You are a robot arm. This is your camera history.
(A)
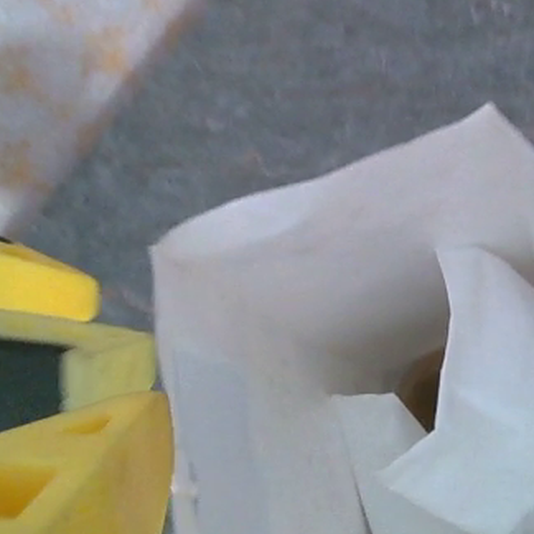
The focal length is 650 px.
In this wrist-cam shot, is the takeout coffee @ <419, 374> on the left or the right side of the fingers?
From what I can see, right.
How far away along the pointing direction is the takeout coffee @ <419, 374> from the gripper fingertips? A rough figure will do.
Approx. 21 cm.
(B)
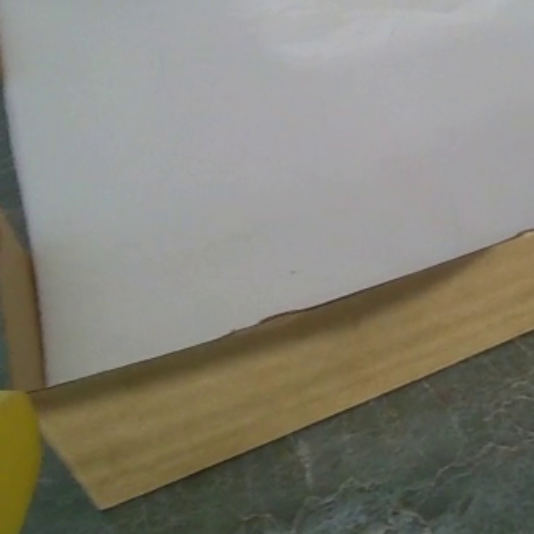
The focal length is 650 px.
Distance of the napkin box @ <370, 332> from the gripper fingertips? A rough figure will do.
I'd put it at 6 cm.
